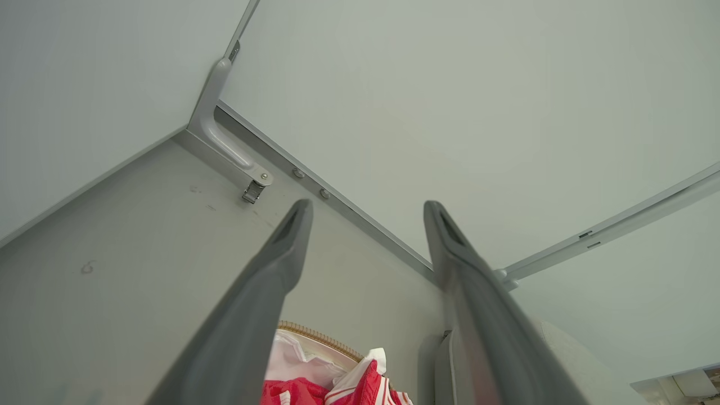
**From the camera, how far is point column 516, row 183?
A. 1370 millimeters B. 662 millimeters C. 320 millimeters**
B

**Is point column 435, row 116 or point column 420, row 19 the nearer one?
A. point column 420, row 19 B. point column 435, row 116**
A

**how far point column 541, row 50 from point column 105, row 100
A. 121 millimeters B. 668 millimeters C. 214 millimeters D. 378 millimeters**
B

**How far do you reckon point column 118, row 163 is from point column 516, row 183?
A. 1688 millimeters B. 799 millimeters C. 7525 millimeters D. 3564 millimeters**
B

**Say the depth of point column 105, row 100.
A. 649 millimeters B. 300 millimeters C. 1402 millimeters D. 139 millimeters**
B

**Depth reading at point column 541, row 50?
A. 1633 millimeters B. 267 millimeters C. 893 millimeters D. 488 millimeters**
D

